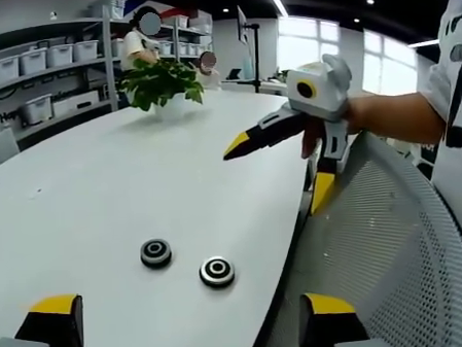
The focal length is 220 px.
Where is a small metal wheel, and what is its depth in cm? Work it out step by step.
Location: (216, 272)
Opposite edges: (200, 272), (234, 272)
Size in pixels = 234 - 200 = 34 px
Real size ~ 4.1 cm
Depth = focal length * real size / size in pixels = 220 * 4.1 / 34 = 26.5 cm
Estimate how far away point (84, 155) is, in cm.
64.6
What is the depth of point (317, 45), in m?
3.498
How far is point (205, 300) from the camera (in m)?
0.241
